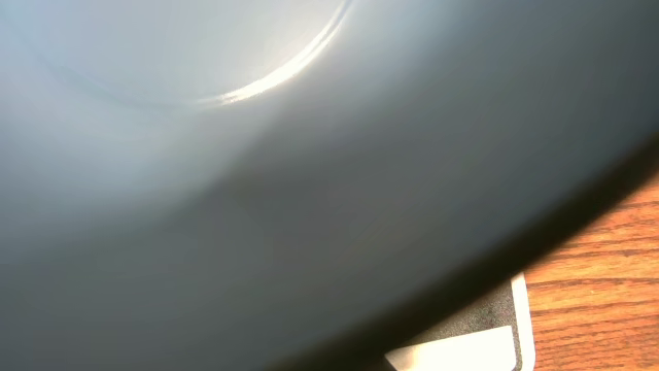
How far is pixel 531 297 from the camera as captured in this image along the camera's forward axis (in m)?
0.12

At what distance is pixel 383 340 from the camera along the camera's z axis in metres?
0.10

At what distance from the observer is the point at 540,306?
11.6 centimetres

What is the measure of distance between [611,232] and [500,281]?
54 millimetres

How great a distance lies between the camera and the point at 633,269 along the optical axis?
118mm

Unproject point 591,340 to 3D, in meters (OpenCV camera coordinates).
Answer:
(0.091, 0.054, 0.116)

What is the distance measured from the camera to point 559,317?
0.381 ft

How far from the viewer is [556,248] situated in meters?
0.12

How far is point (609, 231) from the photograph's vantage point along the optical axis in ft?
0.39

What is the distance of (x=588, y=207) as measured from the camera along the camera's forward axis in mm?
118

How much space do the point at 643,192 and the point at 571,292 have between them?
0.146 ft

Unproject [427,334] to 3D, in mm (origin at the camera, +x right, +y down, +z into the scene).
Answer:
(29, 44, 98)

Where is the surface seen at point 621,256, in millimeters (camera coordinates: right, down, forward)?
(103, 25, 118)

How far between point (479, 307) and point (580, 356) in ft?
0.17

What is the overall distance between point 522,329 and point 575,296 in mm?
34

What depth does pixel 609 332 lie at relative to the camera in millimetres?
116
